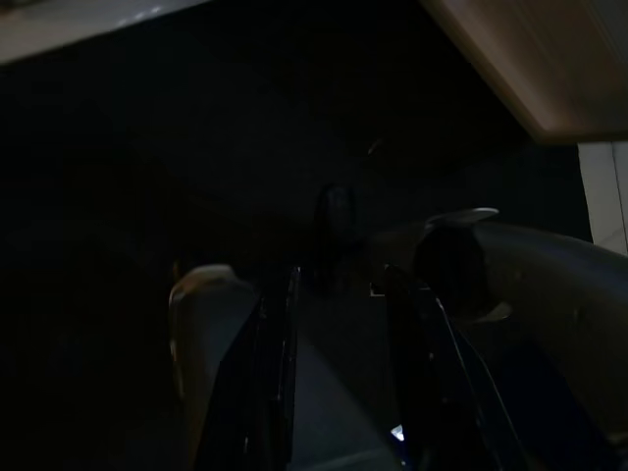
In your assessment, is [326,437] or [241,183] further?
[241,183]

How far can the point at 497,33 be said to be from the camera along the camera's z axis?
0.597m

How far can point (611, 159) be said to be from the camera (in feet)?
2.926

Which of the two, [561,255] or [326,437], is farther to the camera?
[561,255]

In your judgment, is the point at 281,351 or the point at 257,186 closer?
the point at 281,351

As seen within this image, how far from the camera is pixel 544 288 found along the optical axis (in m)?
0.241

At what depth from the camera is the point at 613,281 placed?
0.206 meters

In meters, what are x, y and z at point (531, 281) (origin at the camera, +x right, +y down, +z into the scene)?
(0.136, 0.029, 0.252)

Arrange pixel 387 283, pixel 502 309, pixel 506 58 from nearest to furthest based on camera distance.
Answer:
1. pixel 387 283
2. pixel 502 309
3. pixel 506 58

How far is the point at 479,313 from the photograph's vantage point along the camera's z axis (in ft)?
1.009

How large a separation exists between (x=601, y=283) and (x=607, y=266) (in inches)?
0.59

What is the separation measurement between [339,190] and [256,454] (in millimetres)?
591

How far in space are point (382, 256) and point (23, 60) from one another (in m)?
0.534

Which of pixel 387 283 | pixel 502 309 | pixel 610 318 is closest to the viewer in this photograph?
pixel 387 283

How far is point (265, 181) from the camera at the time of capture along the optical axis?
25.32 inches

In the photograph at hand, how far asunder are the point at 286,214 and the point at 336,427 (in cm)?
52.4

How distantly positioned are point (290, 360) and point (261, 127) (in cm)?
59.9

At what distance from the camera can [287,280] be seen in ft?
0.326

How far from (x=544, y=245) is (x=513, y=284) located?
32mm

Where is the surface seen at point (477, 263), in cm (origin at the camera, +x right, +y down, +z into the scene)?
(12.0, 2.1, 29.8)

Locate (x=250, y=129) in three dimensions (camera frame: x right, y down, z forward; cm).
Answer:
(-10.3, -16.8, 63.1)

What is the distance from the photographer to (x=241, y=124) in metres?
0.626

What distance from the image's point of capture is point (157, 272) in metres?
0.596
